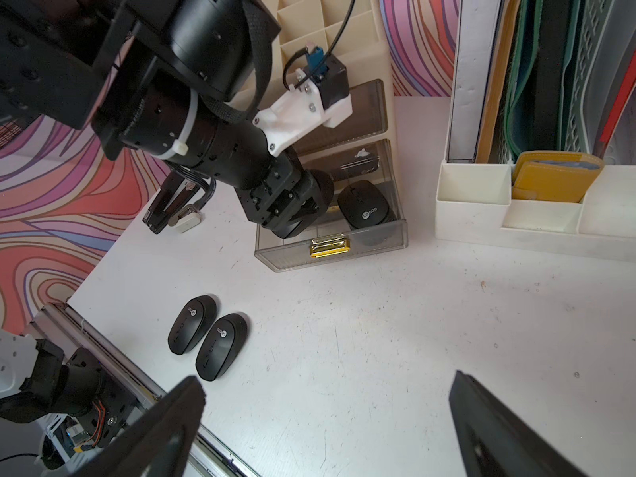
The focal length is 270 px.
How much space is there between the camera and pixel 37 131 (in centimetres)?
57.6

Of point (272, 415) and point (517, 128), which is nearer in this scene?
point (517, 128)

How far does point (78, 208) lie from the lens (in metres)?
0.660

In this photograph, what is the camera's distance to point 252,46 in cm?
17.3

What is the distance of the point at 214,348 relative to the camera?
428mm

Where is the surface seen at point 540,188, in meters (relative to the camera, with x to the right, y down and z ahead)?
(0.286, -0.060, 0.328)

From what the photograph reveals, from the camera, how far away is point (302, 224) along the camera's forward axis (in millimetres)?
312

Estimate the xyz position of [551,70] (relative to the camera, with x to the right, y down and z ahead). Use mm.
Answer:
(230, -154, 251)

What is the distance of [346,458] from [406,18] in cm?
70.2

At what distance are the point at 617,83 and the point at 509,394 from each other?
12.75 inches

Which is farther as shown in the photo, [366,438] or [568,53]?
[366,438]

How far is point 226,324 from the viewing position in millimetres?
439

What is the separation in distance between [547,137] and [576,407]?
28.4 centimetres

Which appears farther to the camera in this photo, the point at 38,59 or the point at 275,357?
the point at 275,357

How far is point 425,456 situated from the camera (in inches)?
11.72

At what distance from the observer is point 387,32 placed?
1.835 feet

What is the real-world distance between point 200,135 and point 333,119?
0.124m
